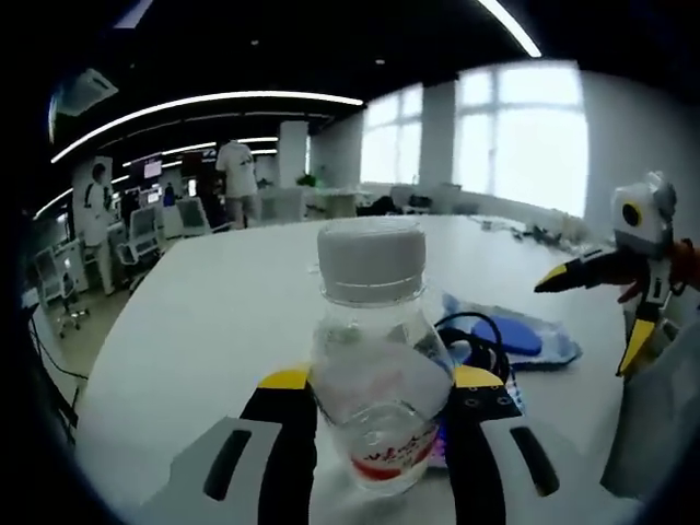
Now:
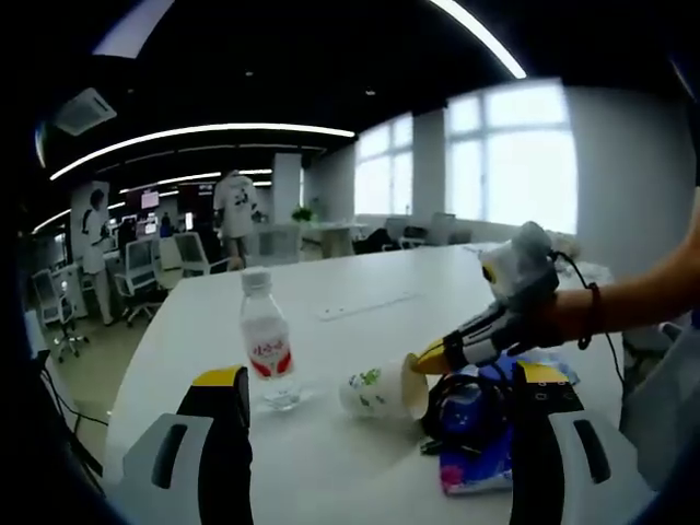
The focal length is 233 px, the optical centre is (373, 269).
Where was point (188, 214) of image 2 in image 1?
[191, 182]
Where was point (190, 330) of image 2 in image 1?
[182, 285]
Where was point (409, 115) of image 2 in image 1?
[419, 86]
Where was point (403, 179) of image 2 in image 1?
[410, 149]
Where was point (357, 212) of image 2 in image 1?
[362, 180]
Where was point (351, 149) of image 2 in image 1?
[359, 117]
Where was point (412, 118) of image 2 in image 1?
[423, 89]
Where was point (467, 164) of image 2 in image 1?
[477, 137]
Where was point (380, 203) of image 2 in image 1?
[386, 172]
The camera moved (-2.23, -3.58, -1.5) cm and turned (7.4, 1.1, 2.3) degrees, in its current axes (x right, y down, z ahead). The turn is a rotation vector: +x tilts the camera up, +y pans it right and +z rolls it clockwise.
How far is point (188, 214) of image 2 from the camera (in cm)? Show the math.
In image 1: (191, 182)
Lens distortion: too large to triangulate
Estimated depth ~ 221.8 cm
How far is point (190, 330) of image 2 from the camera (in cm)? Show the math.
In image 1: (182, 285)
Lens distortion: too large to triangulate
Estimated depth ~ 38.7 cm
